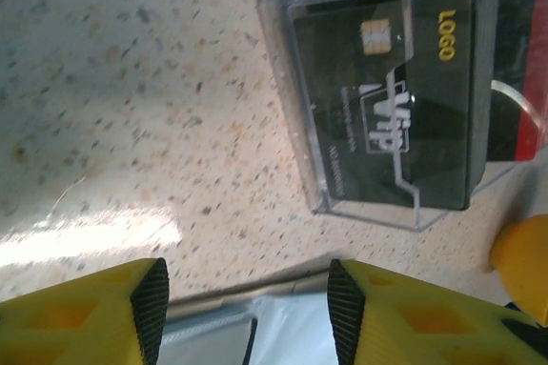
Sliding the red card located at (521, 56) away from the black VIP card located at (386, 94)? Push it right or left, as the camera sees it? Right
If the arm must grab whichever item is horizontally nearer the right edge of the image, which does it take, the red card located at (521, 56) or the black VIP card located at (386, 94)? The red card
